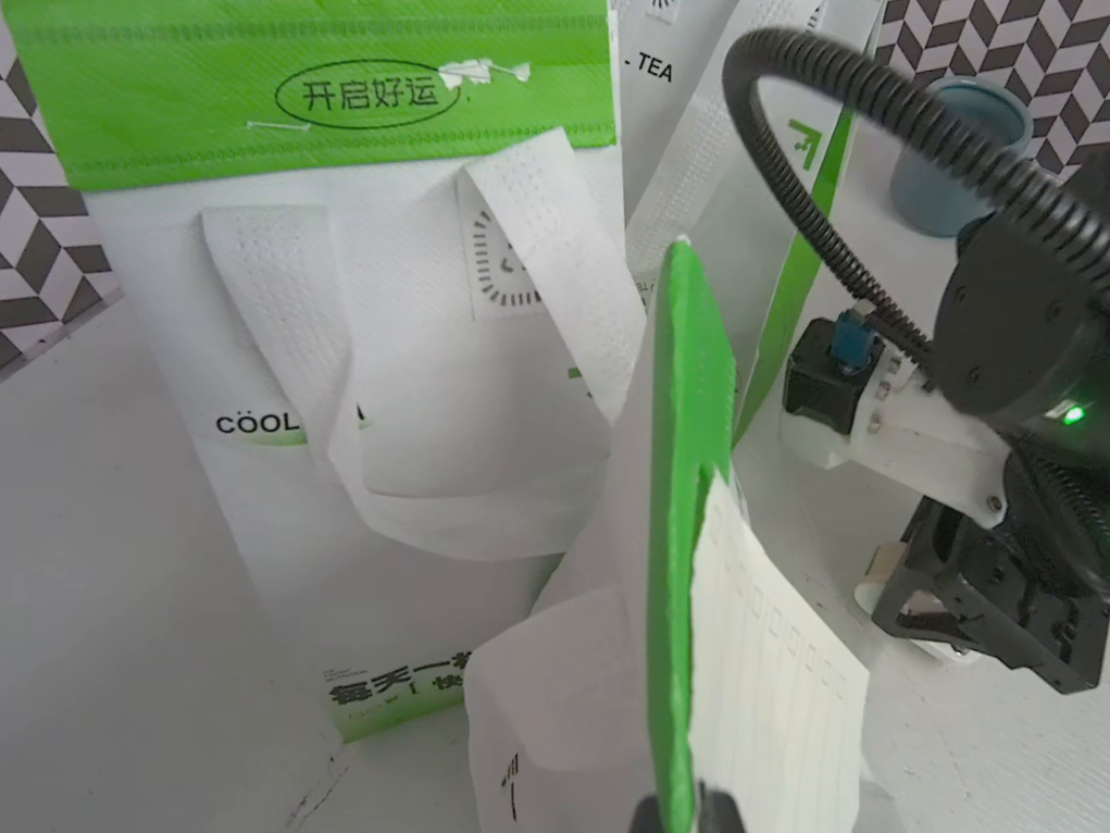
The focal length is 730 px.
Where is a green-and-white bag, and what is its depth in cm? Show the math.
Location: (343, 160)
Edge pixels: (165, 374), (621, 204)
Size in the image = √((621 - 165)² + (374 - 204)²) = 487 px
True size ≈ 11.7 cm
Distance from the camera = focal length × true size / size in the image = 730 × 11.7 / 487 = 17.5 cm
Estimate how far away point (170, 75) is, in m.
0.141
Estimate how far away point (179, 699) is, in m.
0.325
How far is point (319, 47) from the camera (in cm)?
14.7
